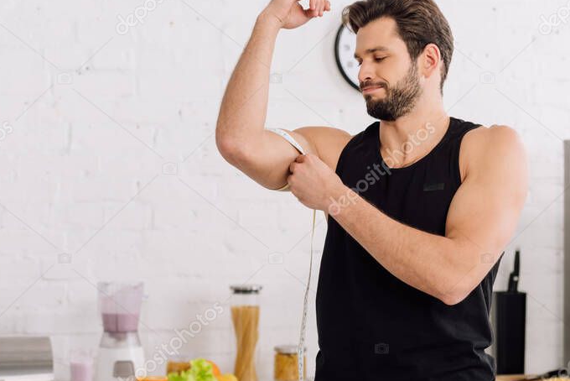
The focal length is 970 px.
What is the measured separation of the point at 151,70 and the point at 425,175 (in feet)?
4.65

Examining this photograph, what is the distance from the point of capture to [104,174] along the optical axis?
3.15m

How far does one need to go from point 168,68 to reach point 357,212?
1499 mm

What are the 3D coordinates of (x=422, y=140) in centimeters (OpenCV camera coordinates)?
(30, -11, 214)

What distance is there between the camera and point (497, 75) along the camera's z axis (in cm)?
345

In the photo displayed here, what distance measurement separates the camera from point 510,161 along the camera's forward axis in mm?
1971

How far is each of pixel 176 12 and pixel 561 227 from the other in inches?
61.7

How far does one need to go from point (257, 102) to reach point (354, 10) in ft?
1.15

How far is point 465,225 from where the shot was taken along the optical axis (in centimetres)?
190

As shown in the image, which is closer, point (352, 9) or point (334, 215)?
point (334, 215)

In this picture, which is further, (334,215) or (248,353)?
(248,353)

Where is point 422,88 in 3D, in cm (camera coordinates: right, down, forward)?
(31, -23, 218)

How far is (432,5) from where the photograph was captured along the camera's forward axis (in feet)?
7.25

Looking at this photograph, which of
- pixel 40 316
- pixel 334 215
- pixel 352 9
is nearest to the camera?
pixel 334 215

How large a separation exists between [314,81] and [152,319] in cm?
96

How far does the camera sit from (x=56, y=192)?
312 centimetres

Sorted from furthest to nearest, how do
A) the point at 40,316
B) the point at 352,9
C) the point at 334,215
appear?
1. the point at 40,316
2. the point at 352,9
3. the point at 334,215

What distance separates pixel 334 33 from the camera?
10.9ft

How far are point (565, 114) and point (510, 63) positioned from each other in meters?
0.28

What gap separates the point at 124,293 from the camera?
299 cm

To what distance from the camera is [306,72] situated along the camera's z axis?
3.30m

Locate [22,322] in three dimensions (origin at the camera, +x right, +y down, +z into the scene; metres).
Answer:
(-0.82, 0.41, 3.09)

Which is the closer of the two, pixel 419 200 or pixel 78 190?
pixel 419 200
